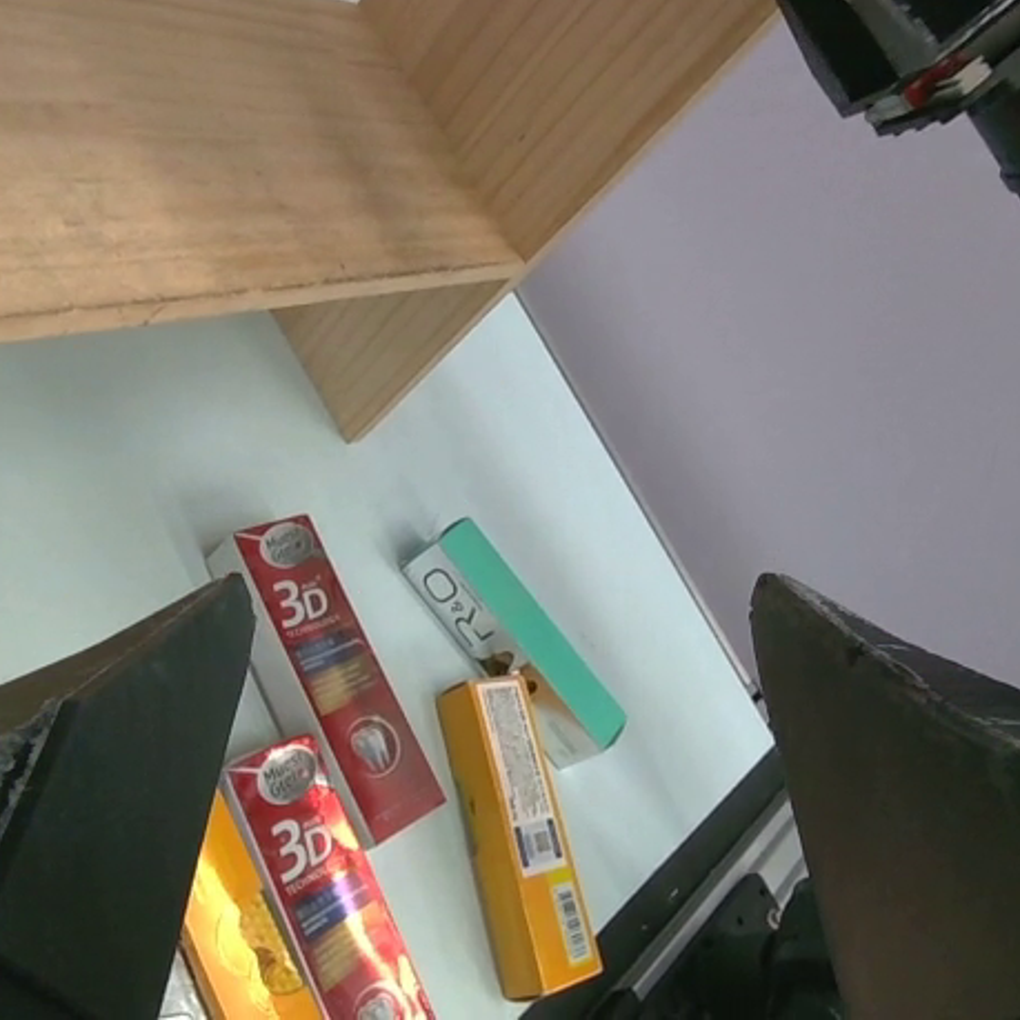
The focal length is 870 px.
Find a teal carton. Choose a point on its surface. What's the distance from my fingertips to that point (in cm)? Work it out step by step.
Where the fingertips would meet: at (496, 596), depth ≈ 14.9 cm
Teal carton: at (467, 585), depth ≈ 59.4 cm
Forward = object depth - fingertip depth = 59.4 - 14.9 = 44.5 cm
Right of the fingertips ≈ -2.5 cm
Down from the fingertips ≈ 4.5 cm
Straight-line distance = √(forward² + right² + down²) = √(44.5² + (-2.5)² + 4.5²) = 44.8 cm
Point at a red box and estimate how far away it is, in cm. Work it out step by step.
Location: (325, 685)
Edge pixels: (249, 529), (397, 833)
Apparent span = √((397 - 249)² + (833 - 529)²) = 338 px
Physical span ≈ 19.3 cm
Distance = focal length × physical span / apparent span = 870 × 19.3 / 338 = 49.7 cm
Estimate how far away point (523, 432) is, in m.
0.788
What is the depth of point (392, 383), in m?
0.604
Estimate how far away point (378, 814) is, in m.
0.478
